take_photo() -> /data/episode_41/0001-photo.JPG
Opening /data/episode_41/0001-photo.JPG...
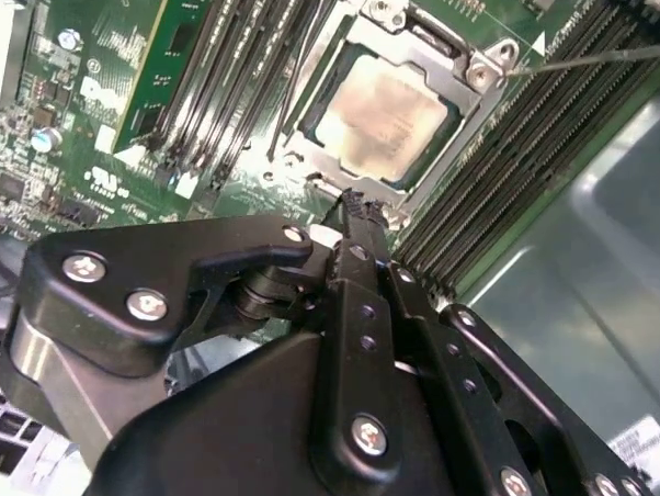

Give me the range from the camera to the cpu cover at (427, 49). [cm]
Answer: About 16.4 cm
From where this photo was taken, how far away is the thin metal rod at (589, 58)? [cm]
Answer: About 16.8 cm
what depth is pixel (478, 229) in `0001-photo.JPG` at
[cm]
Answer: About 20.8 cm
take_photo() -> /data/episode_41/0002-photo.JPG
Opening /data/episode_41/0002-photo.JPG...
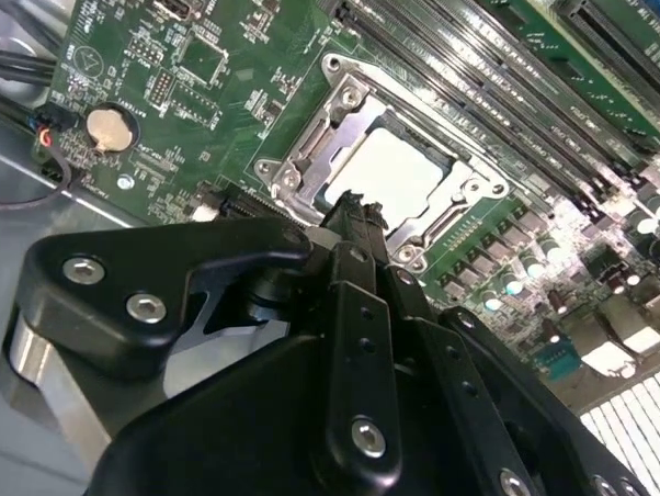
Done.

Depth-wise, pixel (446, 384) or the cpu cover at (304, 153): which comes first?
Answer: Pixel (446, 384)
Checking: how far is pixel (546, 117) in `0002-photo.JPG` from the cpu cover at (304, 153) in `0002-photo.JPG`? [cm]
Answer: About 10.3 cm
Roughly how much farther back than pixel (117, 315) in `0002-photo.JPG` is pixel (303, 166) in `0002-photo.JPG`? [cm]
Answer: About 13.0 cm
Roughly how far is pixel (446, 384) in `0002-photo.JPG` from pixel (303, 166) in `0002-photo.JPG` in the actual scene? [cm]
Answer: About 13.4 cm
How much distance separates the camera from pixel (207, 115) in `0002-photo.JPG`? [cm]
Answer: About 19.0 cm
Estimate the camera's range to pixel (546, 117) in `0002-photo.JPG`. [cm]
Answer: About 18.2 cm
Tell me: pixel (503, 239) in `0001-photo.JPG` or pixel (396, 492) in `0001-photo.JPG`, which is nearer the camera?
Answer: Pixel (396, 492) in `0001-photo.JPG`
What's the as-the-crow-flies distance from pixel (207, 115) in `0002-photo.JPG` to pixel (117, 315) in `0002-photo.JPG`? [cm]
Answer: About 14.3 cm
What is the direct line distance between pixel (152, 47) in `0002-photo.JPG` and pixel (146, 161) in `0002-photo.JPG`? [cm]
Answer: About 5.2 cm
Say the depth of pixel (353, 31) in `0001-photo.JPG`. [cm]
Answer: About 16.0 cm
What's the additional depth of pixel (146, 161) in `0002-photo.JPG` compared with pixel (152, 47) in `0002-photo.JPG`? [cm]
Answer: About 2.9 cm
